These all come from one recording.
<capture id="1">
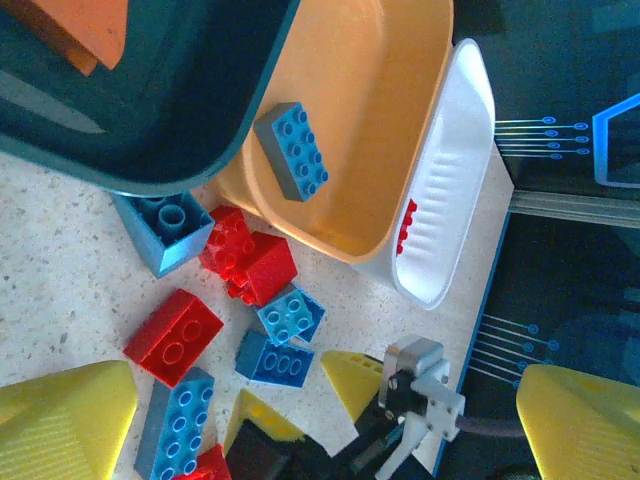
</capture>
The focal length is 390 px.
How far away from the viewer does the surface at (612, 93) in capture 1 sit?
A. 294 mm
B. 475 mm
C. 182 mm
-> B. 475 mm
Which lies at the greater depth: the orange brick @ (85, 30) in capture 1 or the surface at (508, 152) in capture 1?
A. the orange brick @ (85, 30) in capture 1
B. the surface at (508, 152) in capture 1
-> B. the surface at (508, 152) in capture 1
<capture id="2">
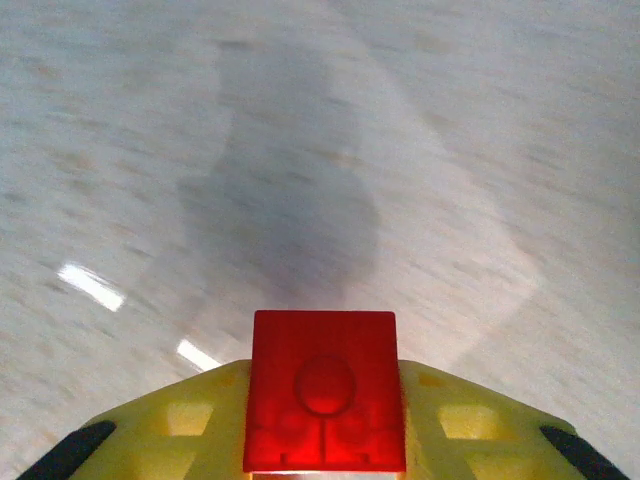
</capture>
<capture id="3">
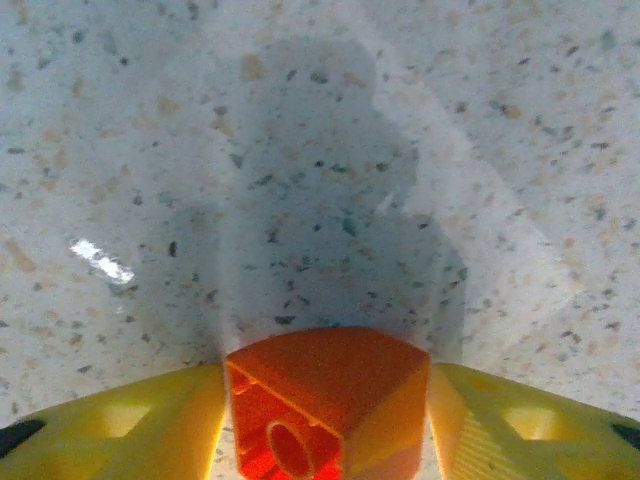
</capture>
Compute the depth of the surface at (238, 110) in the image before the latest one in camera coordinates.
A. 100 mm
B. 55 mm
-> A. 100 mm
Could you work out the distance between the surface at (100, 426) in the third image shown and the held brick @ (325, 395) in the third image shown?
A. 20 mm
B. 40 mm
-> B. 40 mm
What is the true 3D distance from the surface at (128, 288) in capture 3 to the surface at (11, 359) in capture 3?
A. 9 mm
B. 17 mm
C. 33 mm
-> C. 33 mm
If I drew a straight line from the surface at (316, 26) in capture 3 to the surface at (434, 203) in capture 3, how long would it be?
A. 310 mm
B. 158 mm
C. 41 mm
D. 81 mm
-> C. 41 mm
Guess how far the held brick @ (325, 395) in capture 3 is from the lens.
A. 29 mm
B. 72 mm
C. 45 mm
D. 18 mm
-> B. 72 mm
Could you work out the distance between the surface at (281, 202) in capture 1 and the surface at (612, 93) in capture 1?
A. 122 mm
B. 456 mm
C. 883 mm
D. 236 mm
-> B. 456 mm
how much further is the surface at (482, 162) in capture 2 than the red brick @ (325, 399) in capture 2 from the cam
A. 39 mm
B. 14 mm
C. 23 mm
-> A. 39 mm
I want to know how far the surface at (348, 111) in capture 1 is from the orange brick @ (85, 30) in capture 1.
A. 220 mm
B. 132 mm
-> A. 220 mm
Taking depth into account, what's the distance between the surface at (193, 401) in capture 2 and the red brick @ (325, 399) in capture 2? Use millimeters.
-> 24 mm
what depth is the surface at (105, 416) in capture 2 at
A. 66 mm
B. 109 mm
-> A. 66 mm
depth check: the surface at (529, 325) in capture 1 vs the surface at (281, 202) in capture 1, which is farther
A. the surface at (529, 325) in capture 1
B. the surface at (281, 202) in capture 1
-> A. the surface at (529, 325) in capture 1
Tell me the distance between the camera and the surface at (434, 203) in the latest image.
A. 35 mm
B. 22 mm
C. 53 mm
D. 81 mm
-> D. 81 mm
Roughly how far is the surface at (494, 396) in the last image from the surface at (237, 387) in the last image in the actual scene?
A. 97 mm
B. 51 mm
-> B. 51 mm
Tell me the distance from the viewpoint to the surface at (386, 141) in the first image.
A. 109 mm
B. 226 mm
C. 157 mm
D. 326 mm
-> D. 326 mm
